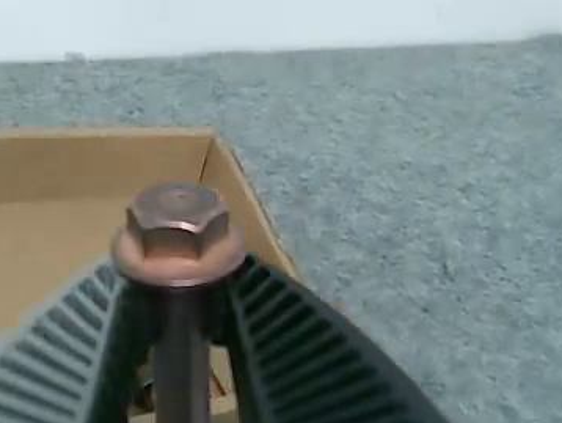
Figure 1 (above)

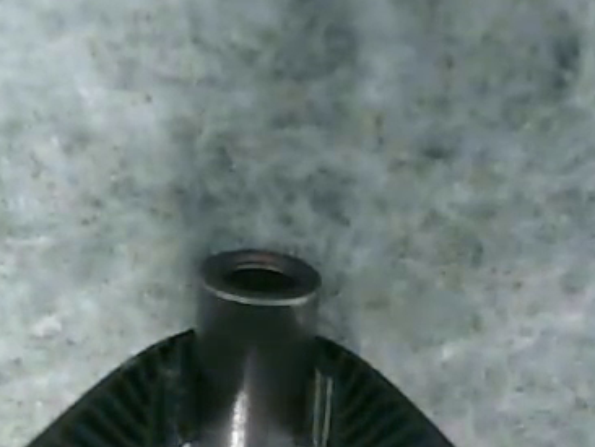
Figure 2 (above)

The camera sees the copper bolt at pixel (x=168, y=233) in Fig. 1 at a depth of 10.3 cm.
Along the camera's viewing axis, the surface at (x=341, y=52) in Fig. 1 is 58.2 cm out.
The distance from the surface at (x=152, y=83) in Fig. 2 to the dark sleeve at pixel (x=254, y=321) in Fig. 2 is 3.9 cm.
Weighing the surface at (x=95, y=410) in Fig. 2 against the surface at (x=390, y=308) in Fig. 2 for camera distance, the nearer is the surface at (x=95, y=410) in Fig. 2.
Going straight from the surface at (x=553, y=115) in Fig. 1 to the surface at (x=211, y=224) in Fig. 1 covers 55.3 cm.
